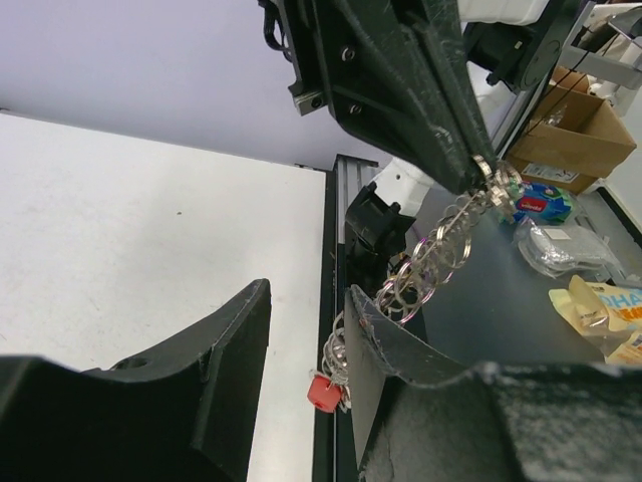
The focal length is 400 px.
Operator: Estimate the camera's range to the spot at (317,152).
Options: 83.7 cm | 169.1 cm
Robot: 83.7 cm
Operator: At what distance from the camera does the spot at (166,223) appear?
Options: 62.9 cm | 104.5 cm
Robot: 62.9 cm
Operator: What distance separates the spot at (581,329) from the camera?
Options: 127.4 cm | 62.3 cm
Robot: 62.3 cm
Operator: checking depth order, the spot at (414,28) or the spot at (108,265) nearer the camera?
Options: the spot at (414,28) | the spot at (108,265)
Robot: the spot at (414,28)
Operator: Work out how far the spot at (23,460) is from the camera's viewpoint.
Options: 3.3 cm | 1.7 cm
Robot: 3.3 cm
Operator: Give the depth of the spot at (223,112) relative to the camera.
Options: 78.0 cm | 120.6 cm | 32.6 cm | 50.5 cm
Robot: 78.0 cm
